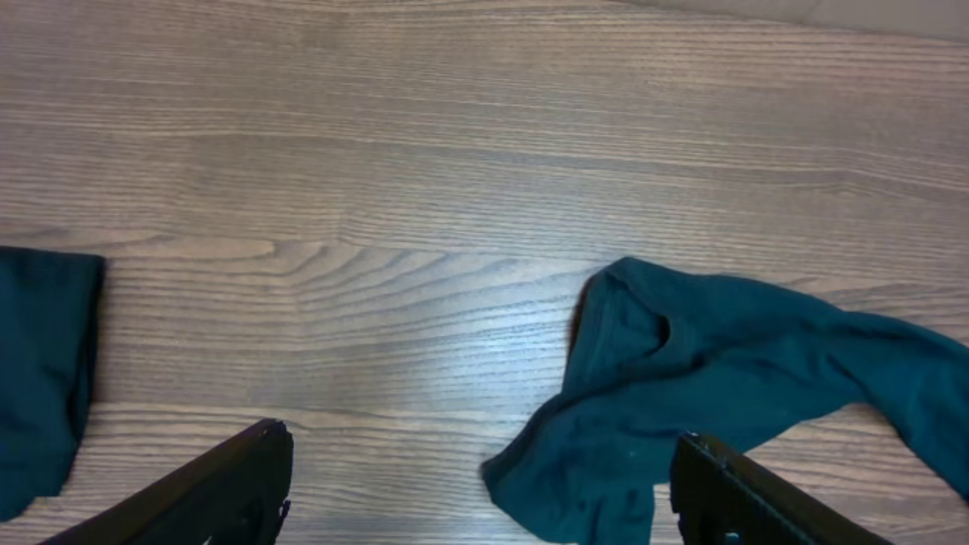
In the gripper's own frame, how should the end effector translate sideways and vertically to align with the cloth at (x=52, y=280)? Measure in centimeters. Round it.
left: 28 centimeters and down: 7 centimeters
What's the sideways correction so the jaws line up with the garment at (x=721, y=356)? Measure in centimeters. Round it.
right: 18 centimeters
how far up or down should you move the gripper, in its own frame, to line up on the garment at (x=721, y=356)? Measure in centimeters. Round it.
down: 15 centimeters
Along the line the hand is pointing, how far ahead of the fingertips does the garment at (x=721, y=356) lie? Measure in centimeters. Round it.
24 centimeters
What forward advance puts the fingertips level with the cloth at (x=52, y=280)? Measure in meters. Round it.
0.21 meters
